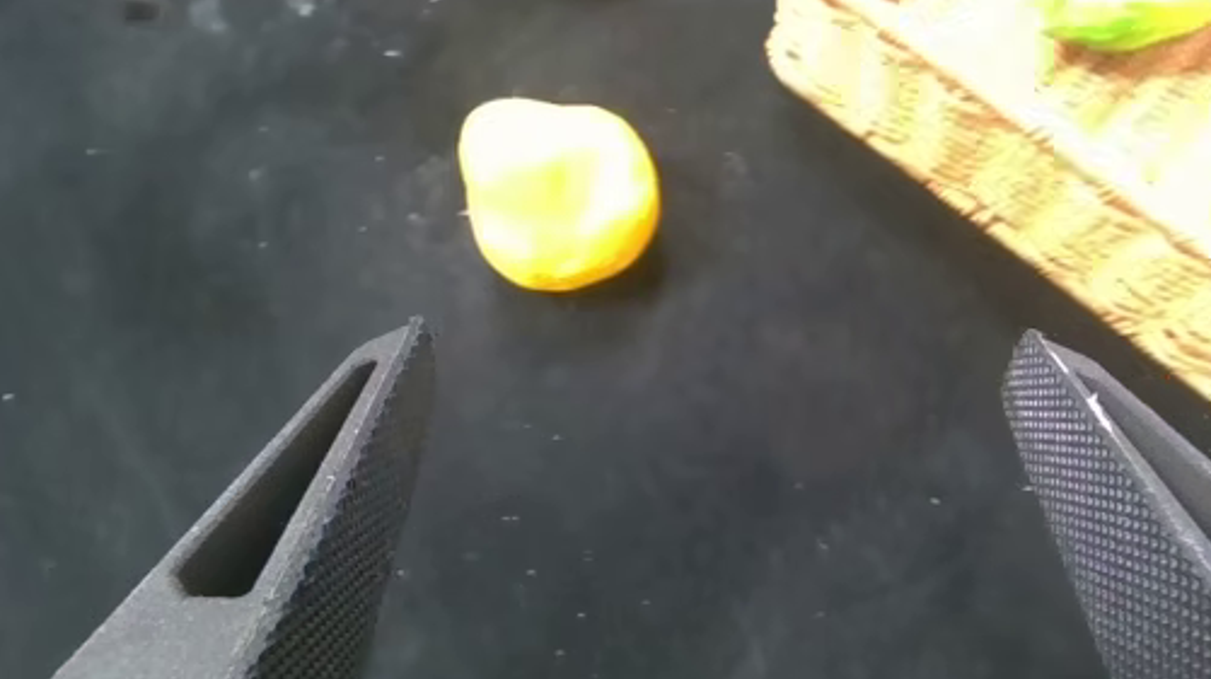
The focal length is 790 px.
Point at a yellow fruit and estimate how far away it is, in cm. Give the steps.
Location: (552, 158)
Edges: (467, 195), (658, 195)
Size in the image = 658 - 467 = 191 px
Physical size ≈ 7.1 cm
Distance = focal length * physical size / size in the image = 790 * 7.1 / 191 = 29.4 cm
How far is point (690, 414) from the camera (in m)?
0.30
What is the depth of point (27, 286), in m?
0.35
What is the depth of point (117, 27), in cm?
39.7
